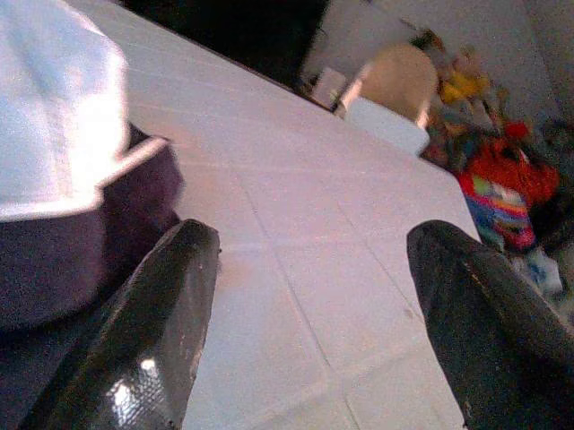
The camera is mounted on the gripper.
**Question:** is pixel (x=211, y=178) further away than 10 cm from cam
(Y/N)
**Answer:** Y.

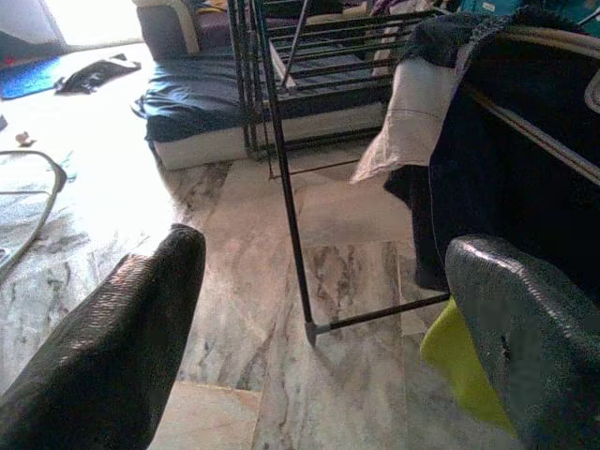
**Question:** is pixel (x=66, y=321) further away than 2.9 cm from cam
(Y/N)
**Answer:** Y.

